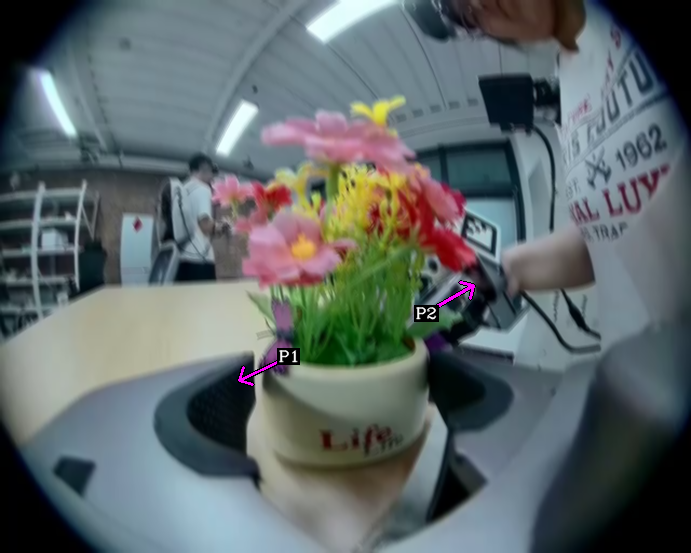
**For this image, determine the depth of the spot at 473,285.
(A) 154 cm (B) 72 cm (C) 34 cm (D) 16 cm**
(D) 16 cm

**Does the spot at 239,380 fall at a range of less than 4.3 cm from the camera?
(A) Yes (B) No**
(B) No

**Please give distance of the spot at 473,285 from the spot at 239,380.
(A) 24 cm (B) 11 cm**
(A) 24 cm

